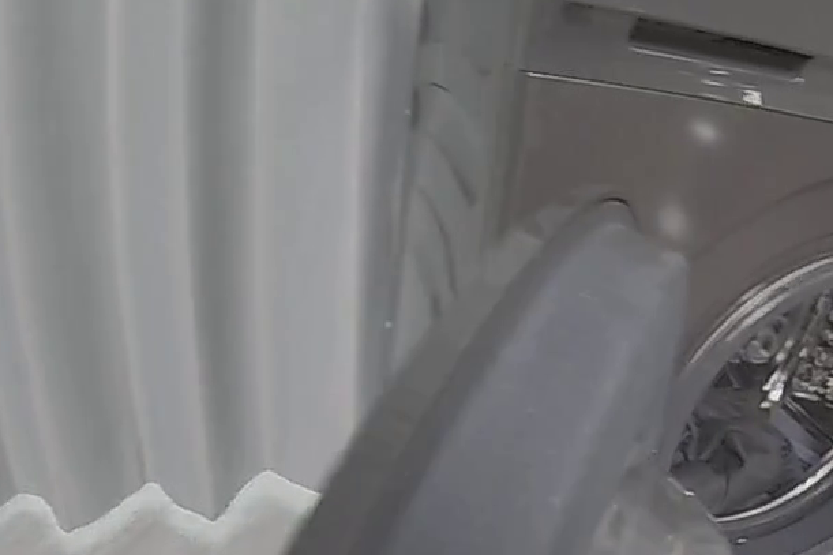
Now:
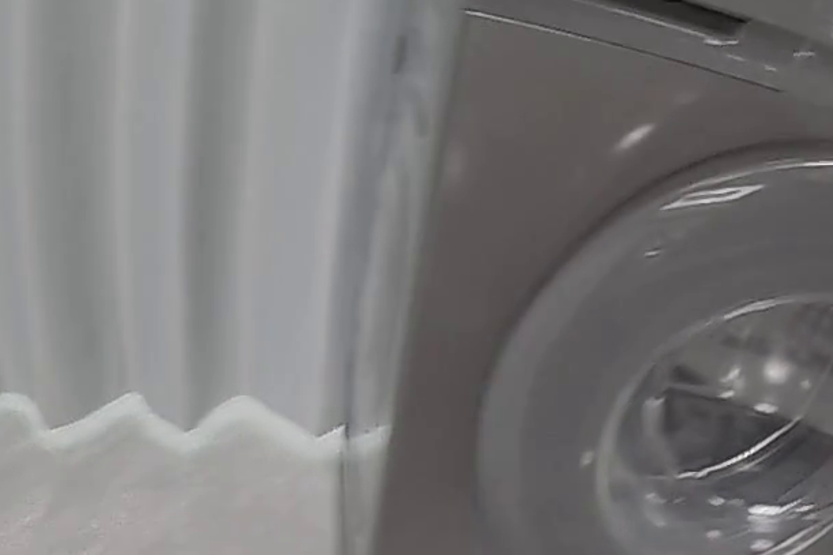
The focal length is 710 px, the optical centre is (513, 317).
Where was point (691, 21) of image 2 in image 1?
[757, 61]
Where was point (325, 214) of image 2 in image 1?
[341, 276]
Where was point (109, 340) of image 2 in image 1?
[124, 433]
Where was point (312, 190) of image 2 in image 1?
[326, 252]
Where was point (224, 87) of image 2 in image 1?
[224, 155]
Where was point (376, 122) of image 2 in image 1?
[387, 176]
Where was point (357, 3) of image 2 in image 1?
[357, 54]
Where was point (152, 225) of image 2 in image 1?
[160, 304]
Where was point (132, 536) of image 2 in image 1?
out of view
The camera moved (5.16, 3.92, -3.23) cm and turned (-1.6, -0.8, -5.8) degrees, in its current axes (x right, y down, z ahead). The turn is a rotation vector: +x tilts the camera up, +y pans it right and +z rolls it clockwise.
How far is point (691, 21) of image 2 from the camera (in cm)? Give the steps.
In image 1: (757, 61)
Lens distortion: too large to triangulate
Estimated depth: about 41.4 cm
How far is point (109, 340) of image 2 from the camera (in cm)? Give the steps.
In image 1: (124, 433)
Lens distortion: too large to triangulate
Estimated depth: about 99.2 cm
